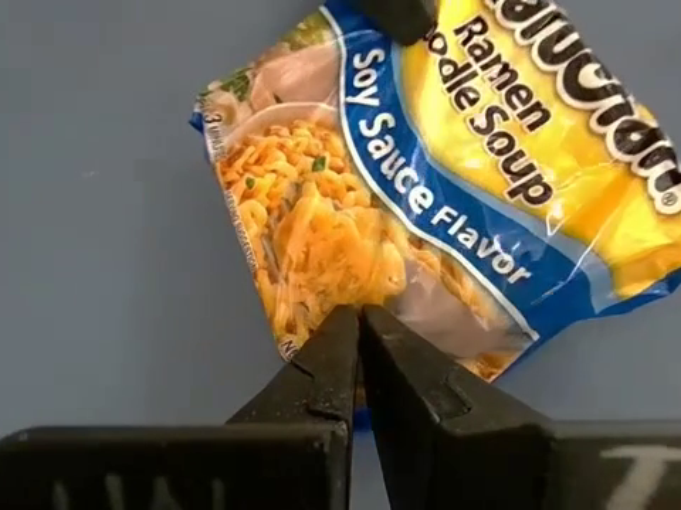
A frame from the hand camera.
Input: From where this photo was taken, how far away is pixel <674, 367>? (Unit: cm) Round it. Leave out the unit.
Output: 12
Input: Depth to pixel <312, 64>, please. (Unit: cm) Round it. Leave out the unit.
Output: 12
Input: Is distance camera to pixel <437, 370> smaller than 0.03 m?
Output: no
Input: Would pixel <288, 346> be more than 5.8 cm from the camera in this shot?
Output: yes
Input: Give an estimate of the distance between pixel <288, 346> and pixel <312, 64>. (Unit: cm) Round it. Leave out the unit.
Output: 7
